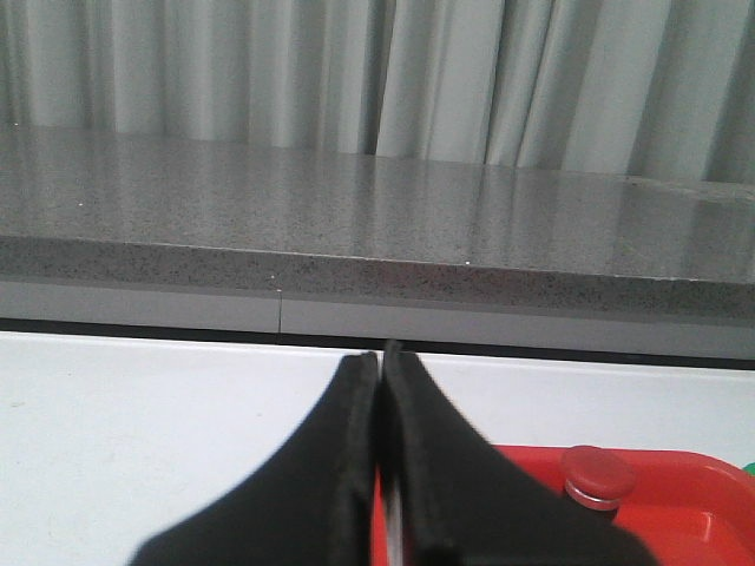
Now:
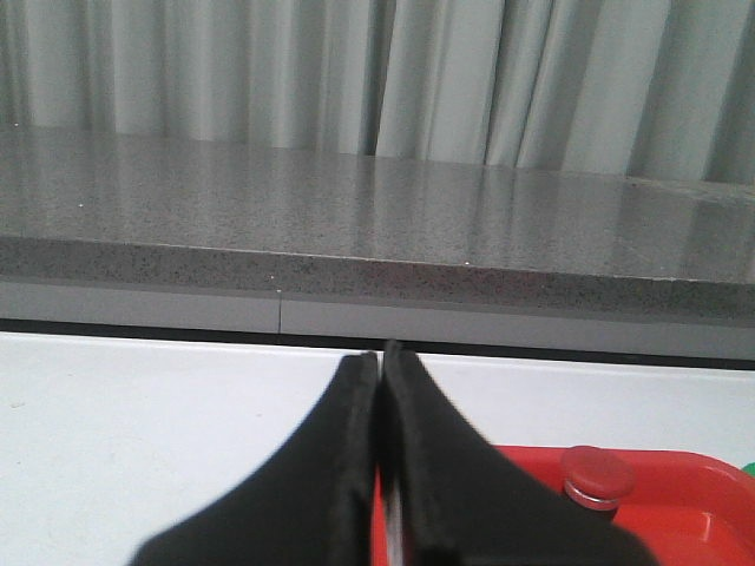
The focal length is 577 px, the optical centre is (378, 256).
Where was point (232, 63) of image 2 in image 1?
[232, 62]
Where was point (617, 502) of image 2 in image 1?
[618, 503]
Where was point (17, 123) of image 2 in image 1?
[16, 122]
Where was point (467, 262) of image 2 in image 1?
[468, 261]
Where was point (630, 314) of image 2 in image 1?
[631, 313]
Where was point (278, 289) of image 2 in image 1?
[279, 288]
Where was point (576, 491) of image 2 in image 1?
[576, 491]
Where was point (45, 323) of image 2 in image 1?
[45, 323]
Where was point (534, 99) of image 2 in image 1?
[535, 99]
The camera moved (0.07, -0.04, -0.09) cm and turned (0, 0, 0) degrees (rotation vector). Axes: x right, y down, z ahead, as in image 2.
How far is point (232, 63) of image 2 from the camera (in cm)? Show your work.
Match in image 1: (232, 62)
Lens distortion: small
Without the rotation = (232, 62) rotated by (0, 0, 0) degrees = (232, 62)
Parallax in y = 62 - 63 = -1 px, too small to triangulate
Estimated depth ≈ 112.7 cm
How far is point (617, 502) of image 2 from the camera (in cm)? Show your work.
Match in image 1: (618, 503)
Lens distortion: small
Without the rotation = (618, 503) rotated by (0, 0, 0) degrees = (618, 503)
Parallax in x = 618 - 617 = 1 px, too small to triangulate
Estimated depth ≈ 30.1 cm
